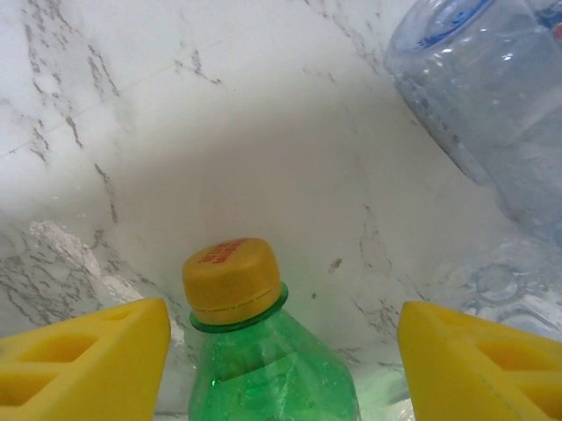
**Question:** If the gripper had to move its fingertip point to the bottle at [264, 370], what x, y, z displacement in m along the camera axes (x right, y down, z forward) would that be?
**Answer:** (-0.006, 0.019, 0.008)

